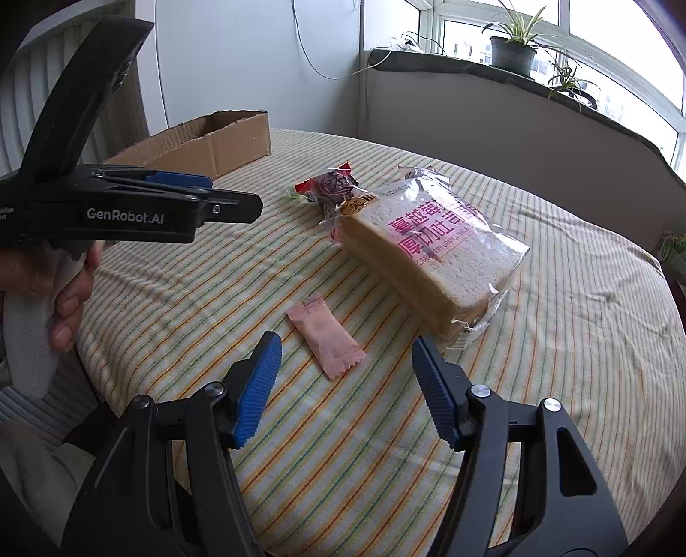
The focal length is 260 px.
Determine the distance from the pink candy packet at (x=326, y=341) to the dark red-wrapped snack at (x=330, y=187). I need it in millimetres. 126 mm
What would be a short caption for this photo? Open gripper over packaged snacks on a striped tablecloth
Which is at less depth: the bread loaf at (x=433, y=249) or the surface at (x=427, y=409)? the surface at (x=427, y=409)
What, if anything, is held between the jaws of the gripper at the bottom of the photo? The gripper's jaws are open and not holding anything.
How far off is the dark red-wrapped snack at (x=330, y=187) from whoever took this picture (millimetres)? 204 mm
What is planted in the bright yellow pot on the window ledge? The pot on the ledge is dark rather than bright yellow, and it holds a plant with long, narrow leaves.
